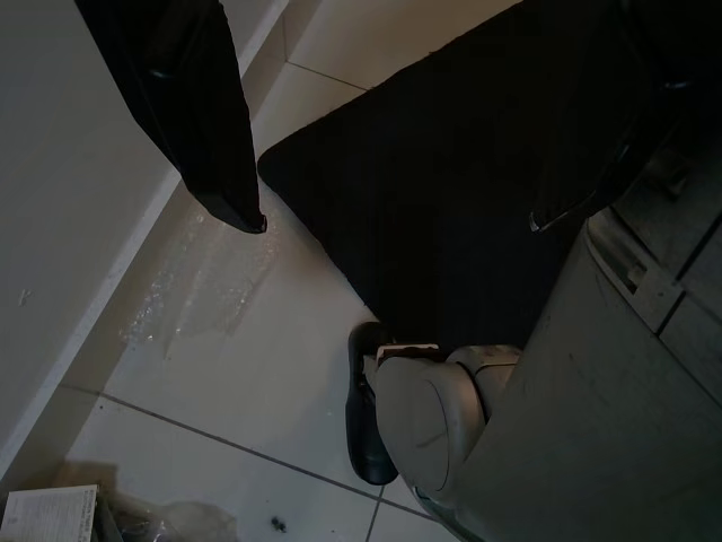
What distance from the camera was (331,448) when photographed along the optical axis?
0.570 meters

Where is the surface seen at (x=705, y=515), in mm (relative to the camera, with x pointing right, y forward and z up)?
(86, 110, -58)

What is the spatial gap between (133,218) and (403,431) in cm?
43.3

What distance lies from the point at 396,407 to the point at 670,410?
0.705ft

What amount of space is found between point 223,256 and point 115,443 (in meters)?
0.266

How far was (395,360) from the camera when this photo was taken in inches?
12.95

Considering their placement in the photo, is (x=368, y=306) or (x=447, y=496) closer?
(x=447, y=496)

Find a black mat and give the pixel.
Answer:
(451, 169)

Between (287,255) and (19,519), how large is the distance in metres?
0.411

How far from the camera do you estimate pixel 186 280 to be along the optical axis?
0.599 metres

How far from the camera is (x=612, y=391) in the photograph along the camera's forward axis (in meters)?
0.124

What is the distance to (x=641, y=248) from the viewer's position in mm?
106

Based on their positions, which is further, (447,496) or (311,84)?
(311,84)

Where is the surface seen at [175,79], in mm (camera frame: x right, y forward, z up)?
(-28, 66, 30)

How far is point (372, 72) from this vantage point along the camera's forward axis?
2.468 ft

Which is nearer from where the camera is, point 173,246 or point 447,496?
point 447,496

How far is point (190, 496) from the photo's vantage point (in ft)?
1.731

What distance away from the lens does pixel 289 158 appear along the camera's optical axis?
2.208 feet
